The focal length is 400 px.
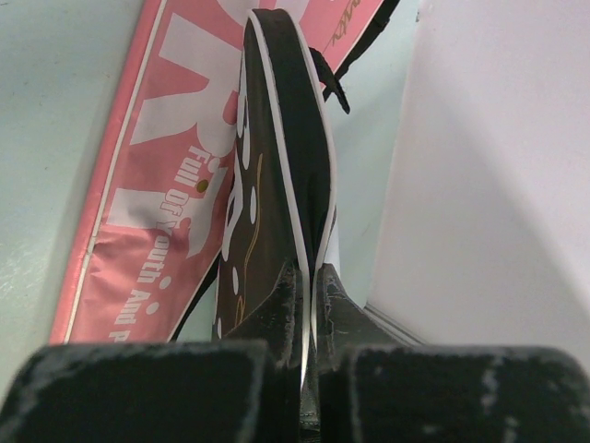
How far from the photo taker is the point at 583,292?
63.5 cm

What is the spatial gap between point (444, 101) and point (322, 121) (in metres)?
0.522

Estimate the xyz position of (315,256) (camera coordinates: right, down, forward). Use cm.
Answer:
(0.7, 1.2, 13.5)

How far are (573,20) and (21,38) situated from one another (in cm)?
52.9

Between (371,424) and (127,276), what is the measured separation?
0.977 feet

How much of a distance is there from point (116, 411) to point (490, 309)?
2.959ft

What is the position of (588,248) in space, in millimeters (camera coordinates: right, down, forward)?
(455, 42, 583)

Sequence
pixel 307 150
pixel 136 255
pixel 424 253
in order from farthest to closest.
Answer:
pixel 424 253
pixel 136 255
pixel 307 150

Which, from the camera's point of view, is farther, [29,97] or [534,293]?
[534,293]

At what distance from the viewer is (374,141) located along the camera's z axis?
2.019 feet

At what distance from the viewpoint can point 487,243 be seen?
27.89 inches

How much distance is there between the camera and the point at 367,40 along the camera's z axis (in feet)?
1.416

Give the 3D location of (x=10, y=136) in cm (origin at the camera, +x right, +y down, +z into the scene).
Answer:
(-15.4, -4.6, 22.3)

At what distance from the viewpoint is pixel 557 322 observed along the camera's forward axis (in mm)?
710

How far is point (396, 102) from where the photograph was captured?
612 millimetres

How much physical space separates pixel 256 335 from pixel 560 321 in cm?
81.6

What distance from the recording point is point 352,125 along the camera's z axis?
1.745 feet

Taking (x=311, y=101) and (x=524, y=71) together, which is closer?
(x=311, y=101)

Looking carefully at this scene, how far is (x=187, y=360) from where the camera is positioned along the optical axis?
0.111ft

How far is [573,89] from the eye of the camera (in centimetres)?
47.1

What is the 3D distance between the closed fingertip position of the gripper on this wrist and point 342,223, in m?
0.523

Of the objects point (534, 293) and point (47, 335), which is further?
point (534, 293)

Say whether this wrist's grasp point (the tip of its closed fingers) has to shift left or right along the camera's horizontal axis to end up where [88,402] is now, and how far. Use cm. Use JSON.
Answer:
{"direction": "left", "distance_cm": 2.3}

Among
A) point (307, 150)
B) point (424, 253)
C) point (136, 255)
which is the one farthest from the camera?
point (424, 253)

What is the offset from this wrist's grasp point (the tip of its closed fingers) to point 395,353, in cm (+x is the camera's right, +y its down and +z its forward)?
(0.2, -0.7, -11.6)

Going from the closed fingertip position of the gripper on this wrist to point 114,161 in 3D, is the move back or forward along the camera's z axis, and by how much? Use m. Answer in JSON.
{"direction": "forward", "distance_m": 0.113}
